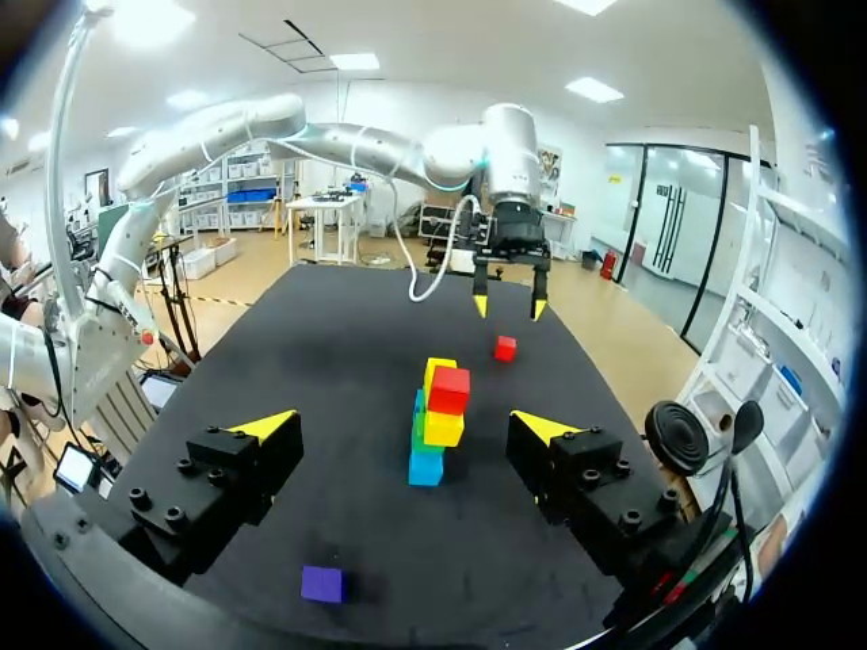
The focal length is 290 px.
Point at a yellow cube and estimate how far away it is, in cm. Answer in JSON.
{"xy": [443, 429], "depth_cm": 22.6}
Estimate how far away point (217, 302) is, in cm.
202.2
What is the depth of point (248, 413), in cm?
29.5
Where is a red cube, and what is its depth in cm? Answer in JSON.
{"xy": [450, 386], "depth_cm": 22.2}
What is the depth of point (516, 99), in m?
3.299
